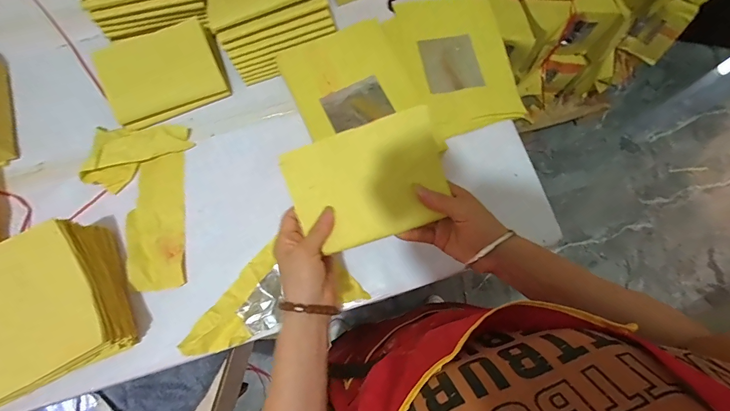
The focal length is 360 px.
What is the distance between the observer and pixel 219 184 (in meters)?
0.54

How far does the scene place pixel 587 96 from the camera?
4.845 feet

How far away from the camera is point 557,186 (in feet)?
5.03

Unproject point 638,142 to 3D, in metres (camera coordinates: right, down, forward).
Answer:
(1.148, -0.264, 1.505)

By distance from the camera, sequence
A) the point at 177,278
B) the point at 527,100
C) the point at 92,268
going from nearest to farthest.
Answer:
the point at 92,268 → the point at 177,278 → the point at 527,100

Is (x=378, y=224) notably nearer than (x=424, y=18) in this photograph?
Yes

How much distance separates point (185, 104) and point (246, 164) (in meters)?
0.15

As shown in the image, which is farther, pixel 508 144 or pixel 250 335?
pixel 508 144

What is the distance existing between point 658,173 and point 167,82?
5.842 ft

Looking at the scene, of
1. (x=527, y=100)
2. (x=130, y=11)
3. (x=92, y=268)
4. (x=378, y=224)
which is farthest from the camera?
(x=527, y=100)

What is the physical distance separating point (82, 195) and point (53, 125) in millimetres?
257

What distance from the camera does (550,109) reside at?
149.1 centimetres

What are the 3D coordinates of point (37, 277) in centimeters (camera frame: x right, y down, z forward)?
(-36.0, 7.9, 40.0)

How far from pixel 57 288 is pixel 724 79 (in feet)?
7.56

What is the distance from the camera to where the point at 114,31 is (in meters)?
0.55

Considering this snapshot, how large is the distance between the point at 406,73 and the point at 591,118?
133.4 centimetres

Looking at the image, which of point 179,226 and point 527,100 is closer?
point 179,226

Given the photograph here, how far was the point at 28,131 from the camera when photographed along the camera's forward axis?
0.65 metres

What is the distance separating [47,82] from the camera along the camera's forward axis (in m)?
0.67

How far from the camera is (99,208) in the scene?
1.738ft

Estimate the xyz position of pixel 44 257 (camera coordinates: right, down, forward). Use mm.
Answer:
(-354, 58, 402)

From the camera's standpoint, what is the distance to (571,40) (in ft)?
3.43

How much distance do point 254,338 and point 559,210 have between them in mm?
1476
